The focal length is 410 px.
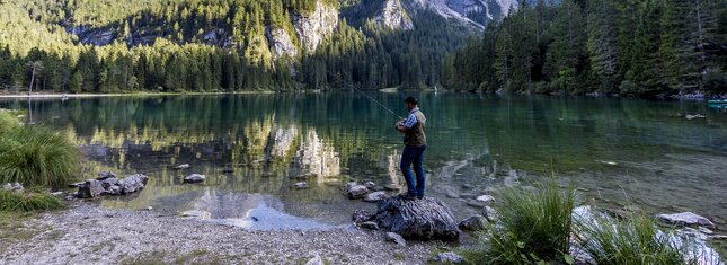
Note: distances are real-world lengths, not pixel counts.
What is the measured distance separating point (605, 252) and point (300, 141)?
75.7 feet

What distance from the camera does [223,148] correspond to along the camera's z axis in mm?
24609

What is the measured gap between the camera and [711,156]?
59.6ft

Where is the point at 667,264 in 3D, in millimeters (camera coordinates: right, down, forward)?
(3777, 1637, 5148)

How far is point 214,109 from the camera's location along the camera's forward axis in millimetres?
59188

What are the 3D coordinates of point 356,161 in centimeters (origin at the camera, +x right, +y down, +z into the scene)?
(-33, 142, 2009)

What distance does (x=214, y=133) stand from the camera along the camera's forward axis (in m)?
31.7

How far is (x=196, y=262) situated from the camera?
7562 millimetres

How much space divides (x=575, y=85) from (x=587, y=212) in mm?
76780

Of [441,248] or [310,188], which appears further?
[310,188]

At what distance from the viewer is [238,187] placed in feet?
50.2

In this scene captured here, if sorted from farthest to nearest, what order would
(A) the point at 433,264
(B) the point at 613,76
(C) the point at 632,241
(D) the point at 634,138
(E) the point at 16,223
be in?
(B) the point at 613,76, (D) the point at 634,138, (E) the point at 16,223, (A) the point at 433,264, (C) the point at 632,241

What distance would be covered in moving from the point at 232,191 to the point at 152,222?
4452 millimetres

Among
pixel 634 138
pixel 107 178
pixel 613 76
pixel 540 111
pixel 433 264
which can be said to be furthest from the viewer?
pixel 613 76

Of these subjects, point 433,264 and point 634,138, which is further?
point 634,138

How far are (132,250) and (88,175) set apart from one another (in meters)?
11.1

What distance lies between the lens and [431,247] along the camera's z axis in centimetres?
888

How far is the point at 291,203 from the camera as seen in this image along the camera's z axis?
13.2 m

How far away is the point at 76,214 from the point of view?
10867 mm

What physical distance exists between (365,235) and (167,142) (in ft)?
70.2

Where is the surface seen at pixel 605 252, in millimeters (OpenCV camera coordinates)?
(3395, 1674, 5812)

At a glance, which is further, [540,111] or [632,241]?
[540,111]

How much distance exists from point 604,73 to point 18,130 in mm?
75182
